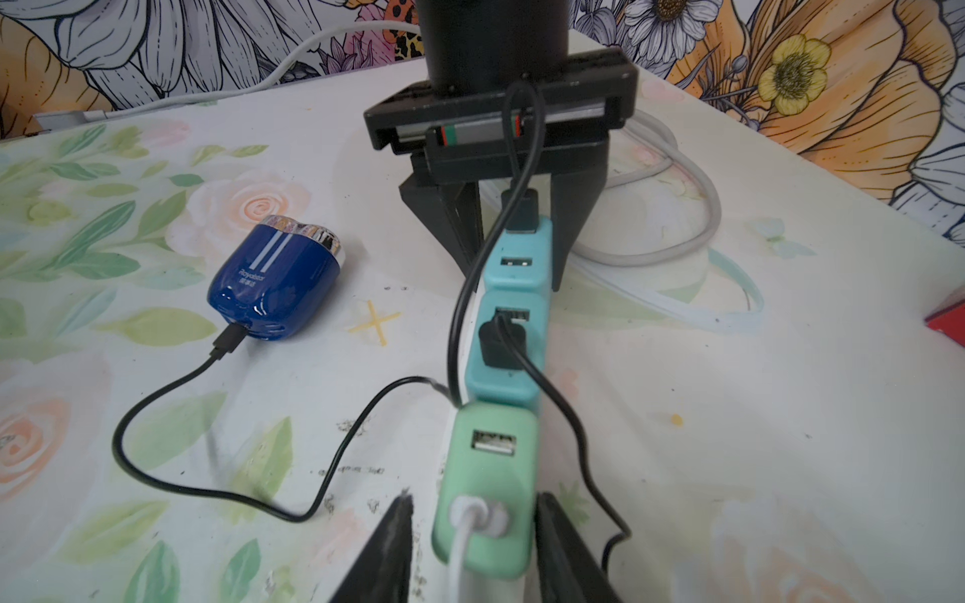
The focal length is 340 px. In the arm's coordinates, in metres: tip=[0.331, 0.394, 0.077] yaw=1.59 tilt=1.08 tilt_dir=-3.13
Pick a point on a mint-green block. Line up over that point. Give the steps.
Mint-green block: at (491, 470)
Spot straight below the gripper: (475, 508)
Offset right in the image ≈ 0.004 m
Offset up in the image ≈ 0.007 m
Image right, in the arm's axes = (cos(yaw), sin(yaw)) = (cos(1.59), sin(1.59)) = (-0.019, 1.000)
Image up, in the arm's axes = (-sin(yaw), cos(yaw)) = (-1.000, -0.019)
Move = offset right × image right + offset up × image up = 0.004 × (-0.019, 1.000) + 0.007 × (-1.000, -0.019) = (-0.007, 0.004) m
New position = tip + move = (0.331, 0.394) + (-0.007, 0.004) = (0.324, 0.398) m
Length of the move = √((-0.007)² + 0.004²) = 0.008 m
Already lined up (within 0.02 m)? 0.008 < 0.02, so yes
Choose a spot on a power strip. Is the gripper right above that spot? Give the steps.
Power strip: at (505, 386)
Spot straight below the gripper: (475, 508)
Offset right in the image ≈ 0.009 m
Offset up in the image ≈ 0.030 m
Image right, in the arm's axes = (cos(yaw), sin(yaw)) = (cos(1.59), sin(1.59)) = (-0.019, 1.000)
Image up, in the arm's axes = (-sin(yaw), cos(yaw)) = (-1.000, -0.019)
Move = offset right × image right + offset up × image up = 0.009 × (-0.019, 1.000) + 0.030 × (-1.000, -0.019) = (-0.030, 0.008) m
New position = tip + move = (0.331, 0.394) + (-0.030, 0.008) = (0.301, 0.402) m
Length of the move = √((-0.030)² + 0.008²) = 0.031 m
Lined up (within 0.02 m)? 0.031 ≥ 0.02, so no
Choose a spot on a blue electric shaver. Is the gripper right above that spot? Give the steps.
Blue electric shaver: at (277, 284)
Spot straight below the gripper: (475, 508)
Offset right in the image ≈ -0.105 m
Offset up in the image ≈ 0.101 m
Image right, in the arm's axes = (cos(yaw), sin(yaw)) = (cos(1.59), sin(1.59)) = (-0.019, 1.000)
Image up, in the arm's axes = (-sin(yaw), cos(yaw)) = (-1.000, -0.019)
Move = offset right × image right + offset up × image up = -0.105 × (-0.019, 1.000) + 0.101 × (-1.000, -0.019) = (-0.099, -0.107) m
New position = tip + move = (0.331, 0.394) + (-0.099, -0.107) = (0.232, 0.287) m
Length of the move = √((-0.099)² + (-0.107)²) = 0.146 m
Lined up (within 0.02 m)? 0.146 ≥ 0.02, so no
